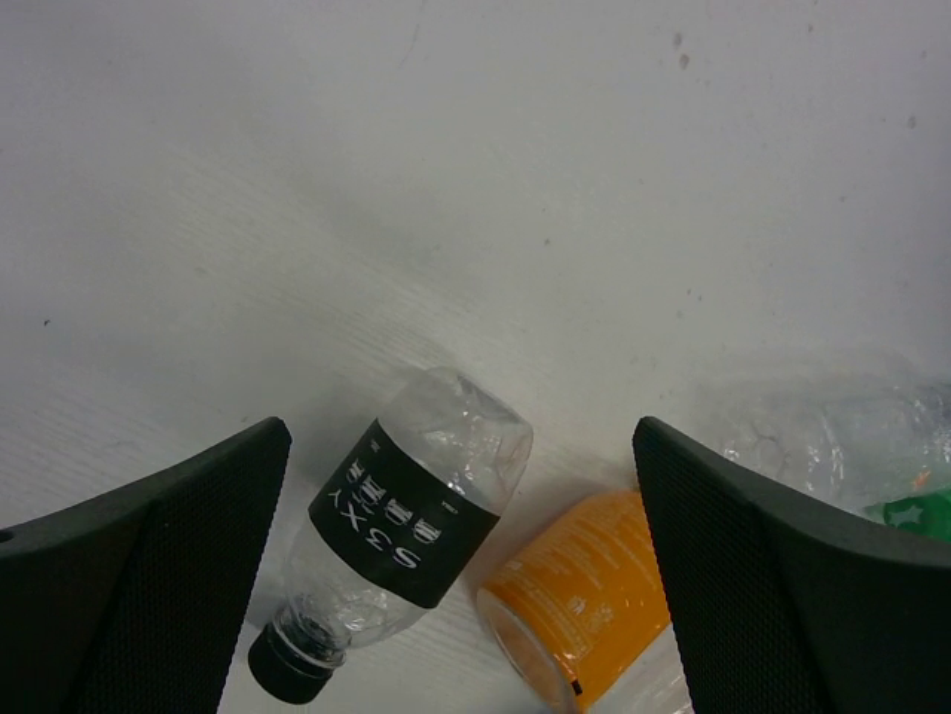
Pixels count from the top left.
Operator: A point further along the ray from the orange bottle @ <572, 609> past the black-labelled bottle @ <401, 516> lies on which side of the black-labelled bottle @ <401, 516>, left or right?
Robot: left
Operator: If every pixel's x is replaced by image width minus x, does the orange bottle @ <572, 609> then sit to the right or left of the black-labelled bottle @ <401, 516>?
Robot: left
